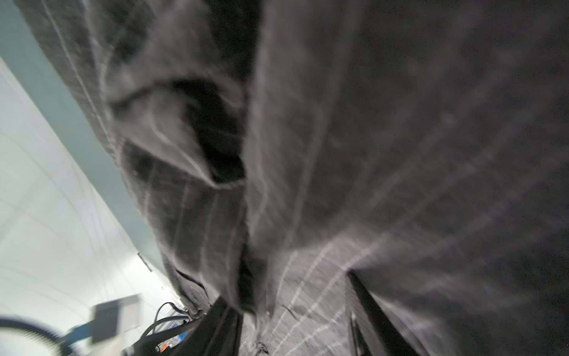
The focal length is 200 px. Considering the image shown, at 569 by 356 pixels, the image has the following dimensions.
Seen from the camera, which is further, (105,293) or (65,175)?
(105,293)

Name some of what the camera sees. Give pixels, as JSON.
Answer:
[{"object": "pinstriped cloth", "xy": [369, 123]}]

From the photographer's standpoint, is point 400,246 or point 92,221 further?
point 92,221

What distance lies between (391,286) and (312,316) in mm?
70

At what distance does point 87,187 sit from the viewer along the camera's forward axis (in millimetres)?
468

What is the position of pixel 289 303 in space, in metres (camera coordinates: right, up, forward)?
(0.001, -0.085, 0.139)

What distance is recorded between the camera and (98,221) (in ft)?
1.672

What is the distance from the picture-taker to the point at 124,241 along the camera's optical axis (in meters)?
0.570

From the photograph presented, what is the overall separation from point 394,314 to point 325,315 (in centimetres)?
4.5

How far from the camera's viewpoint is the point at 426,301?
7.4cm

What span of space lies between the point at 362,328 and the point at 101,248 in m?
0.715

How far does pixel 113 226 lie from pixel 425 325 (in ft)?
2.307

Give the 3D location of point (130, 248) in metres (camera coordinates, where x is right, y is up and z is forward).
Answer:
(-0.467, -0.209, 0.589)

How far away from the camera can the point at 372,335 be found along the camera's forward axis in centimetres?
6.1

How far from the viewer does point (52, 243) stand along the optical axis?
45.2 centimetres

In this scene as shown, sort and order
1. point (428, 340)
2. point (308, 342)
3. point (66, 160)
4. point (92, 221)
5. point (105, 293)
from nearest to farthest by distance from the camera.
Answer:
point (428, 340), point (308, 342), point (66, 160), point (92, 221), point (105, 293)

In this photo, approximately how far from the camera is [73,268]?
498mm

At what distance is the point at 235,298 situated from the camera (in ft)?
0.266
